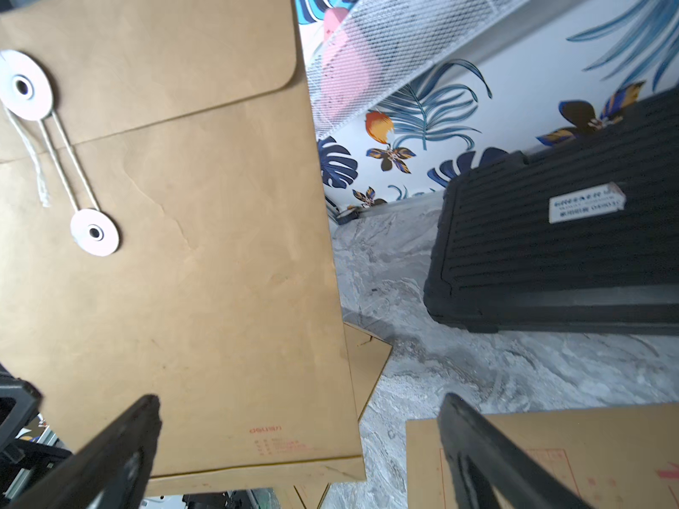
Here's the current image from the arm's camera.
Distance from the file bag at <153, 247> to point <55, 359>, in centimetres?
13.5 centimetres
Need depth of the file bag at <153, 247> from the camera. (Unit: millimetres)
161 millimetres
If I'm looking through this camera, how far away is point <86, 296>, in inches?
6.8 inches
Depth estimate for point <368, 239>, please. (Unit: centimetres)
83.8 centimetres
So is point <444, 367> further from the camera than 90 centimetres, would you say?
no
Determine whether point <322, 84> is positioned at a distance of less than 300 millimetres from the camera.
no
